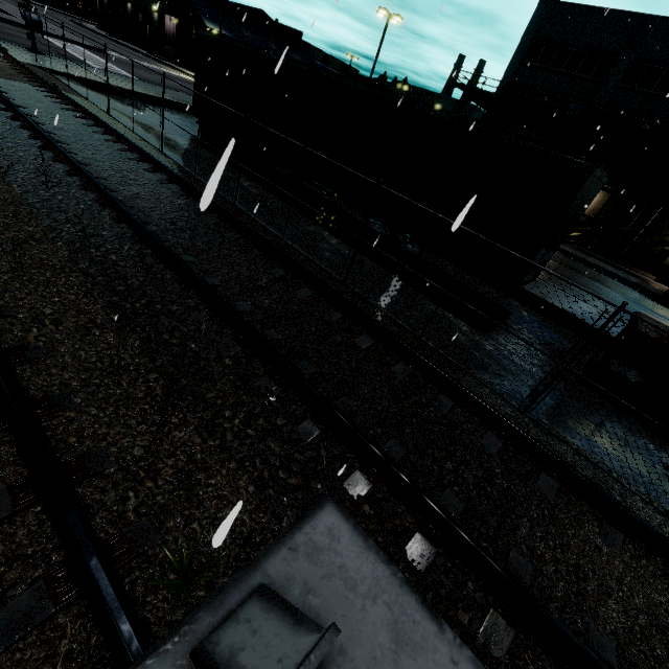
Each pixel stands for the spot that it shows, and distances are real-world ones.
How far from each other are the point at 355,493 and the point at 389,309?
5090 mm

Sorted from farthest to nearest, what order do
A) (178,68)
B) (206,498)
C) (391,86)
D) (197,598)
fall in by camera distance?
(391,86), (178,68), (206,498), (197,598)

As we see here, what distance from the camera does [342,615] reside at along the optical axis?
47.4 inches

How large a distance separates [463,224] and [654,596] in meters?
7.10

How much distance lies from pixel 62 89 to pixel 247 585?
18840mm

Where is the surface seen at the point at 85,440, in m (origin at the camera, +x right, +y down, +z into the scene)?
(-2.11, 0.90, 2.83)

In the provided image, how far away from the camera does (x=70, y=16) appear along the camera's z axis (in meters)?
69.9

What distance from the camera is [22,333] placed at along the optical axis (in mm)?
3480

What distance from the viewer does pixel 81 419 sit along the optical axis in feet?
9.73

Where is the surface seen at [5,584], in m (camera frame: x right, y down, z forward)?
(-2.00, 1.52, 2.03)

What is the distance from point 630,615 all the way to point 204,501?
13.5 ft

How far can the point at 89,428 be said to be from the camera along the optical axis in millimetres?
2936

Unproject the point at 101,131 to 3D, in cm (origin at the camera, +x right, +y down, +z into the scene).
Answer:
(-702, -614, 1009)

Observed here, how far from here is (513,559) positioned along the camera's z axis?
10.5 feet

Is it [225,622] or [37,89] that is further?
[37,89]

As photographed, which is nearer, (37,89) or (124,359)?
(124,359)

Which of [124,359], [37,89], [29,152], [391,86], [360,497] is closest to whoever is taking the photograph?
[360,497]

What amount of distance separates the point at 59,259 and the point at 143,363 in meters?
2.47

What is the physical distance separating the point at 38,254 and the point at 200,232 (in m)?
2.70

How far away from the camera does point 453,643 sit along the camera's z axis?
1.24 meters

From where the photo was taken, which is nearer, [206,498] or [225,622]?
[225,622]

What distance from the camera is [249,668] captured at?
2.99ft

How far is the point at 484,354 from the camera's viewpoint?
7.48 metres
